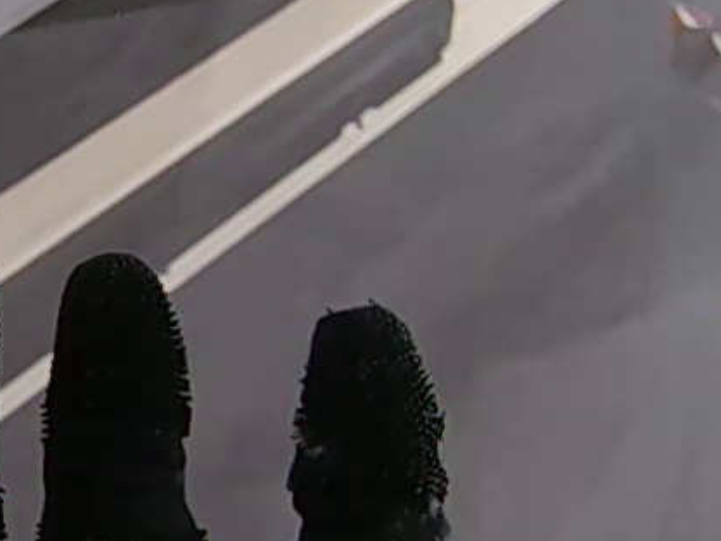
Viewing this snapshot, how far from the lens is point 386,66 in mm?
643

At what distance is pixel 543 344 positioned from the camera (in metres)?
0.696

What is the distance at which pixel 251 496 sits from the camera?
56.4 centimetres

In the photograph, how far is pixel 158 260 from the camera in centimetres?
54.6

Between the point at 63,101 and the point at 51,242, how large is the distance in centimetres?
8.2

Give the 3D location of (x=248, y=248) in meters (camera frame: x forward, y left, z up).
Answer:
(0.579, 0.069, 0.014)

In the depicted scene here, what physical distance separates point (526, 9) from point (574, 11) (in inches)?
1.72

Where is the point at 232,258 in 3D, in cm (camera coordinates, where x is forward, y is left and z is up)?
(57.3, 7.8, 0.7)

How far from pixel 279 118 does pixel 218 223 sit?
0.079 meters

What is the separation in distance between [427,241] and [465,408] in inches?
4.39

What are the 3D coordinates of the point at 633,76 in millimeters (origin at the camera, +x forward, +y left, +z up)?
(760, -187, 140)

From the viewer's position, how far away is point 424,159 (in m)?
0.655

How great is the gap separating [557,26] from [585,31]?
0.024m

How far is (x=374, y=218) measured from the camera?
0.632 meters

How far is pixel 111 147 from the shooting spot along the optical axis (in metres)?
0.532

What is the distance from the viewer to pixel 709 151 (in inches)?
31.33

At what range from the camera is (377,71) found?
25.14 inches
